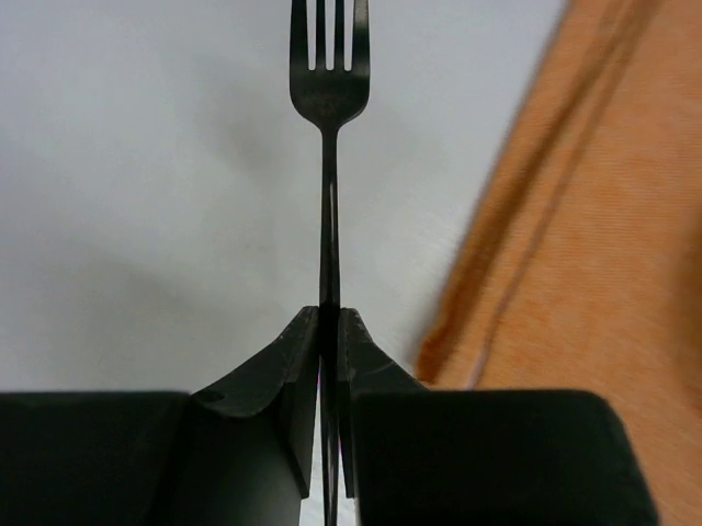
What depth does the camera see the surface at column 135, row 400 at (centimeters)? 3.4 cm.
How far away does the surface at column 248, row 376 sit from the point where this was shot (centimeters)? 8.5 cm.
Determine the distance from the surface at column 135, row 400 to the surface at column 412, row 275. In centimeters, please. 20.7 cm.
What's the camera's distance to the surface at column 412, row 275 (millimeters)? 234 mm.
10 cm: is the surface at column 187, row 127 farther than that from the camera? Yes.
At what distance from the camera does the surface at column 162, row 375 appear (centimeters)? 22.4 cm.
